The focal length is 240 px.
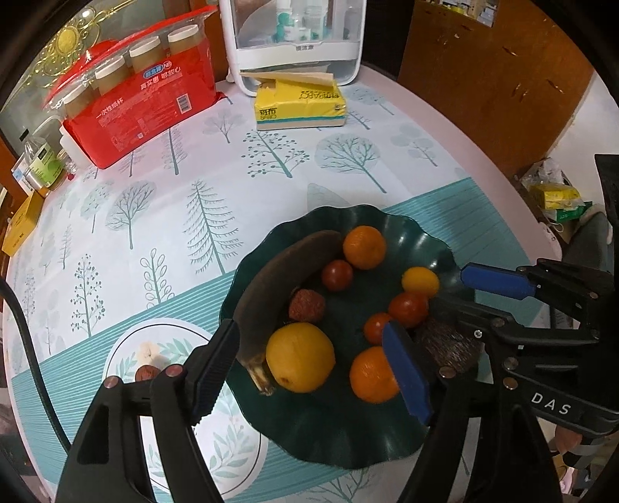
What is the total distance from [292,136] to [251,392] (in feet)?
1.07

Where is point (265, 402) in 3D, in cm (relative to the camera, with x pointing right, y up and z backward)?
(-3.4, -11.1, -16.3)

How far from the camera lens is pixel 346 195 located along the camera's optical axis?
270 millimetres

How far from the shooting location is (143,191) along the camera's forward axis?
278 mm

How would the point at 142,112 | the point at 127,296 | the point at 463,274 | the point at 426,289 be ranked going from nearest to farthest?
1. the point at 463,274
2. the point at 426,289
3. the point at 127,296
4. the point at 142,112

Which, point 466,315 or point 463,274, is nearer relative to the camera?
point 466,315

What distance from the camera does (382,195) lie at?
10.67 inches

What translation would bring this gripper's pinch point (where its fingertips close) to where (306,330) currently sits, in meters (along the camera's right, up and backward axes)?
(-0.001, -0.013, -0.033)

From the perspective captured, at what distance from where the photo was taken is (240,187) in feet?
0.90

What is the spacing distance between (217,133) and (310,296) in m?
0.31

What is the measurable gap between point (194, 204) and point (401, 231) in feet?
0.80

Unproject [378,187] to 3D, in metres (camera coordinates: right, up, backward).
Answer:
(0.087, 0.092, -0.276)

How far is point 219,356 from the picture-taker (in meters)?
0.09

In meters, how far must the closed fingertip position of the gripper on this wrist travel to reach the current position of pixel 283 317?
0.06

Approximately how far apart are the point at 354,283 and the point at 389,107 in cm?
36.6

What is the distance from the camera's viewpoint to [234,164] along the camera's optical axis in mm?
293

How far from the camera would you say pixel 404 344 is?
0.298 feet

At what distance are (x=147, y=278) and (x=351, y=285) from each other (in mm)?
221

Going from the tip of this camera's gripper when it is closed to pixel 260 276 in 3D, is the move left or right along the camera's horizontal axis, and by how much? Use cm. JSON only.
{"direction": "left", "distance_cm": 3.8}

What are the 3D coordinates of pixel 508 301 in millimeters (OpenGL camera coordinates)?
(248, -49, -214)

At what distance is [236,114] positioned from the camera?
348mm

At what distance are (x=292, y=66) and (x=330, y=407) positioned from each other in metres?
0.50

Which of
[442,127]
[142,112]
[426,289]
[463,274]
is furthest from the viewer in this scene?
[442,127]

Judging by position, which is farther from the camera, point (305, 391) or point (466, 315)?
point (305, 391)

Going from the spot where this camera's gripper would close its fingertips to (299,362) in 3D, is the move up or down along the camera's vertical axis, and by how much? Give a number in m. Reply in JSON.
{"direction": "down", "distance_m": 0.032}

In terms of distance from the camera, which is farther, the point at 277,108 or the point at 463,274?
the point at 277,108

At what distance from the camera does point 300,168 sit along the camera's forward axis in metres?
0.29
